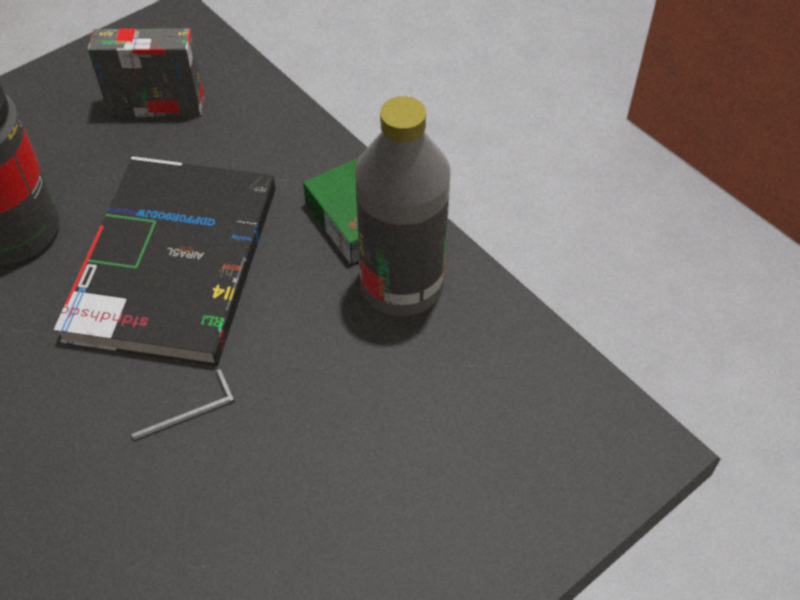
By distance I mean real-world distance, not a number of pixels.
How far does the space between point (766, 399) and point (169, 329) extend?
108.8 cm

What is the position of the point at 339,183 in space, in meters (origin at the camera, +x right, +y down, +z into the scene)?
(-0.049, -0.095, 0.828)

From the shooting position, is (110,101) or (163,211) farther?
(110,101)

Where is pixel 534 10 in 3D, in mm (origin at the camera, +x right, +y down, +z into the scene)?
(278, -599, 2094)

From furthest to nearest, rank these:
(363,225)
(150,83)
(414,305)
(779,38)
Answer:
(779,38), (150,83), (414,305), (363,225)

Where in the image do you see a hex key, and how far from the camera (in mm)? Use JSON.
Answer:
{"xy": [193, 412], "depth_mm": 728}

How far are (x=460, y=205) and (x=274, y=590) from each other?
1192 mm

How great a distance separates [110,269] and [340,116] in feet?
3.847

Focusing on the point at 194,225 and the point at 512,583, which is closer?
the point at 512,583

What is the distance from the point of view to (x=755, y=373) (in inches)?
62.01

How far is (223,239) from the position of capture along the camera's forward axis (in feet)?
2.641

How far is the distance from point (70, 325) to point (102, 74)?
242 millimetres

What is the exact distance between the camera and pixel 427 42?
203.4 centimetres

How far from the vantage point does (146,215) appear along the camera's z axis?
0.820m

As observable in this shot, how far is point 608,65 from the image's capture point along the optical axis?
199.5cm

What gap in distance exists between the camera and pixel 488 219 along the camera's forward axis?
69.26 inches

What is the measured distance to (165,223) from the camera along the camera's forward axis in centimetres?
81.5

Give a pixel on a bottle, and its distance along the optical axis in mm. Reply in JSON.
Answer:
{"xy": [402, 212], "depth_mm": 685}

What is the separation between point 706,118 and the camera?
5.702ft
